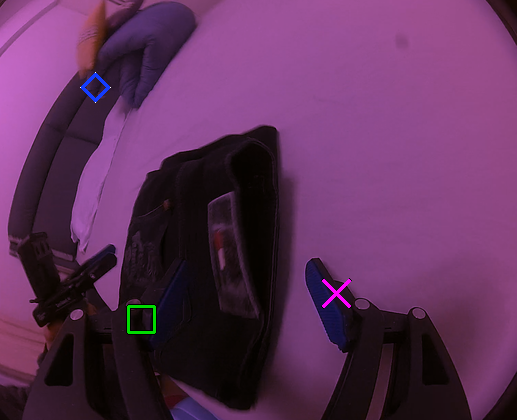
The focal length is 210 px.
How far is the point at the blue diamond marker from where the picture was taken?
~0.977 m
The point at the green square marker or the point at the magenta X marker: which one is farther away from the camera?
the point at the magenta X marker
